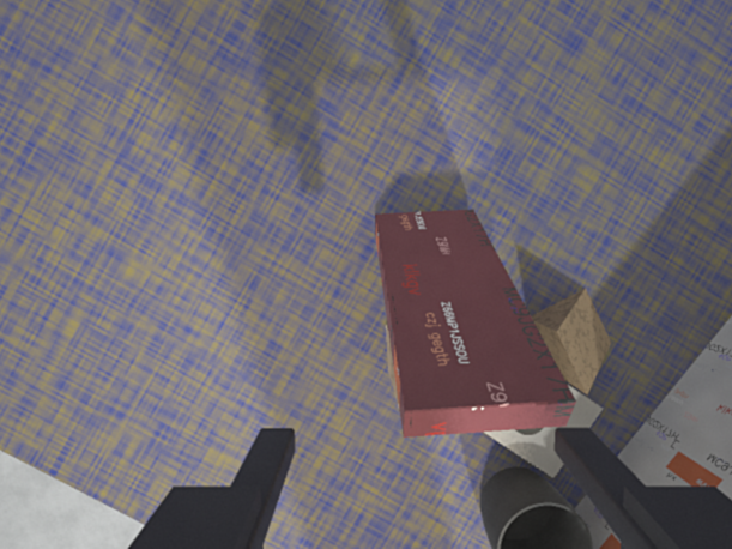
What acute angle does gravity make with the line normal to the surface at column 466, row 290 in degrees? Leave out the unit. 57
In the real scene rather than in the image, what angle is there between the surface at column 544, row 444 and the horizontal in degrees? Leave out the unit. 0
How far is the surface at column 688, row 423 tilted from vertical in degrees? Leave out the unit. 0
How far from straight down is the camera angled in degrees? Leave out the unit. 5
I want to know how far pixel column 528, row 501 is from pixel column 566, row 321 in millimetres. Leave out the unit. 108
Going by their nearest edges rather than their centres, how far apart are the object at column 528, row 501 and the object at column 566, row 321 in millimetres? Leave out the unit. 65
